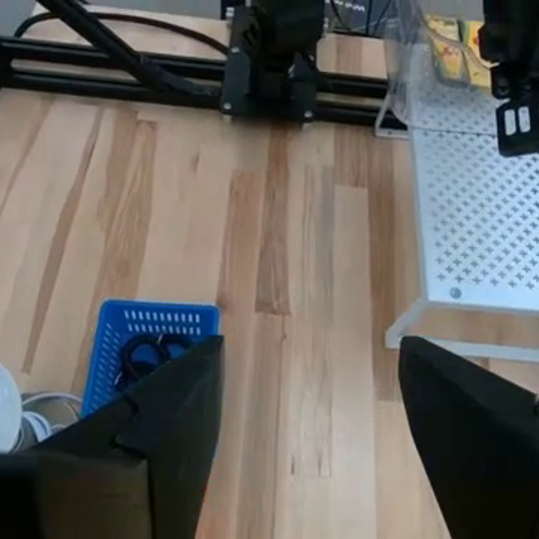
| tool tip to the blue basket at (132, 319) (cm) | 41 |
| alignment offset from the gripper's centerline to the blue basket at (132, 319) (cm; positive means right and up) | -15, -16 |
